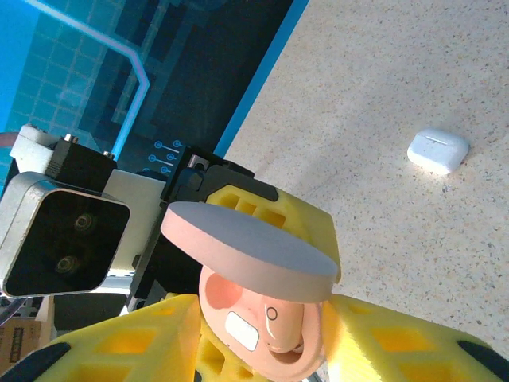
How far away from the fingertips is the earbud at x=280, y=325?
1.0 centimetres
